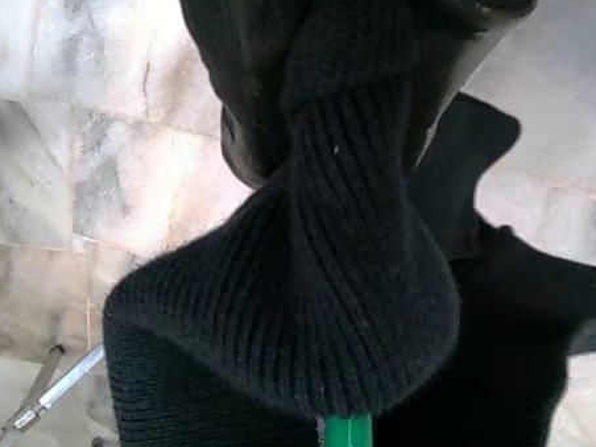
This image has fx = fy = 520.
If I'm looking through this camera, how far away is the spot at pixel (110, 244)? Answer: I'd estimate 1.013 m.
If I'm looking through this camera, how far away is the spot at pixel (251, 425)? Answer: I'd estimate 0.094 m.
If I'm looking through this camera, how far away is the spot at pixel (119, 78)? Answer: I'd estimate 0.881 m.
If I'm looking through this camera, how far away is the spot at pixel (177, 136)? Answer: I'd estimate 0.894 m.
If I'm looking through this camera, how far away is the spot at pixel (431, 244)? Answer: I'd estimate 0.063 m.
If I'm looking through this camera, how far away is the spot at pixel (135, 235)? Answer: I'd estimate 0.991 m.
